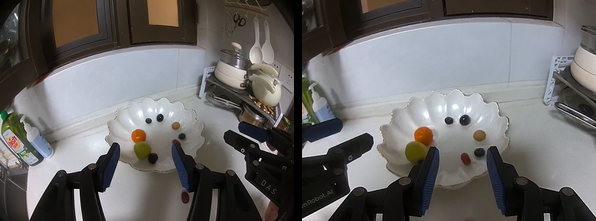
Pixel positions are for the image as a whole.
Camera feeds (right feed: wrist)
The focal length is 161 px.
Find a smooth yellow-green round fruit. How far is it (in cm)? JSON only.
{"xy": [415, 151], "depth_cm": 30.6}
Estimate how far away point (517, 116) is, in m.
0.44
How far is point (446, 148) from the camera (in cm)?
36.1
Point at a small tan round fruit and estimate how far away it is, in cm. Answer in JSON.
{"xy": [479, 135], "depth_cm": 35.9}
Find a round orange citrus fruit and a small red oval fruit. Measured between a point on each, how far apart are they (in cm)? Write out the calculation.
Round orange citrus fruit: at (423, 134), depth: about 35.6 cm
Small red oval fruit: at (465, 159), depth: about 31.7 cm
Offset across the image: about 10.5 cm
Depth offset = 35.6 - 31.7 = 3.9 cm
Distance = sqrt(offset across the image^2 + depth offset^2) = sqrt(10.5^2 + 3.9^2) = 11.2 cm
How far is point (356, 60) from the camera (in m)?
0.39
